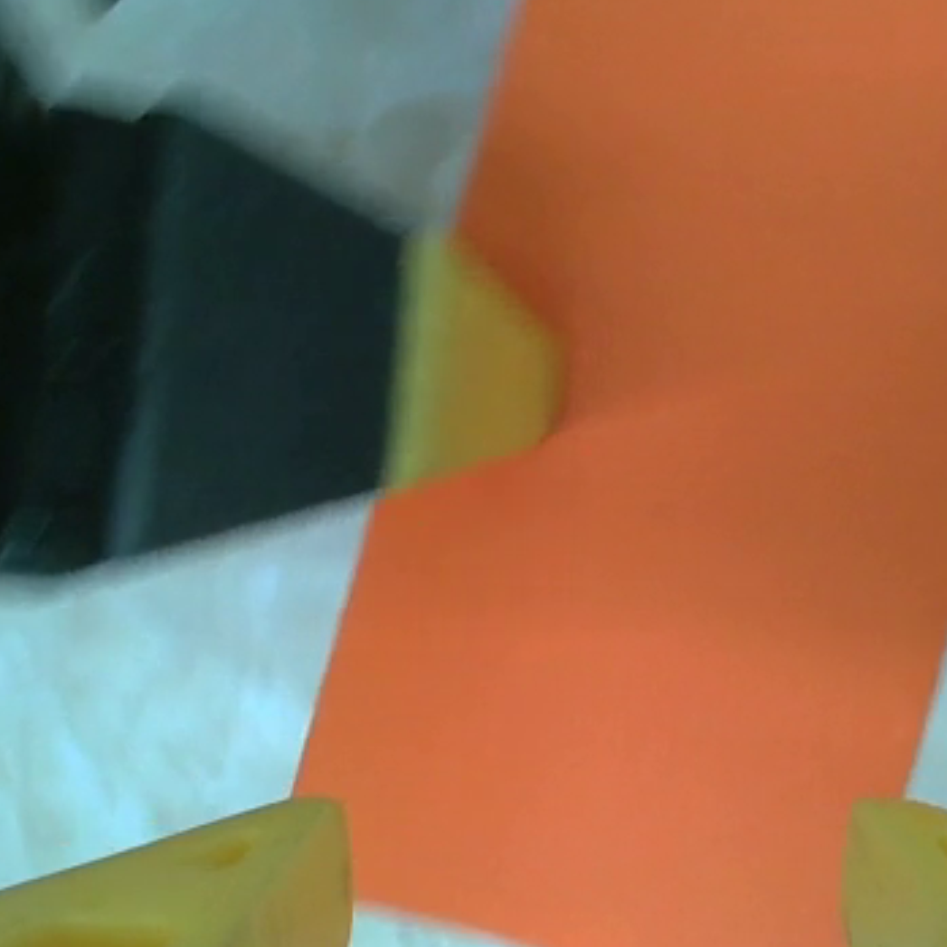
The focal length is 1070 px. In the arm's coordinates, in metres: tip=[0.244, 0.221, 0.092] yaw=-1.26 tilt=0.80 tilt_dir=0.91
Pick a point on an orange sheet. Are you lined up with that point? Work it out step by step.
Orange sheet: at (799, 96)
Going straight down, the gripper lands at: (869, 755)
Gap right in the picture ≈ -0.005 m
Gap up in the picture ≈ 0.111 m
Picture right, in the arm's axes = (cos(yaw), sin(yaw)) = (cos(-1.26), sin(-1.26)) = (0.306, -0.952)
Picture up, in the arm's axes = (-sin(yaw), cos(yaw)) = (0.952, 0.306)
Move = gap right × picture right + gap up × picture up = -0.005 × (0.306, -0.952) + 0.111 × (0.952, 0.306) = (0.104, 0.039) m
Target = tip + move = (0.244, 0.221) + (0.104, 0.039) = (0.348, 0.260) m
Distance to move = √(0.104² + 0.039²) = 0.111 m
Lined up (within 0.02 m)? 0.111 ≥ 0.02, so no
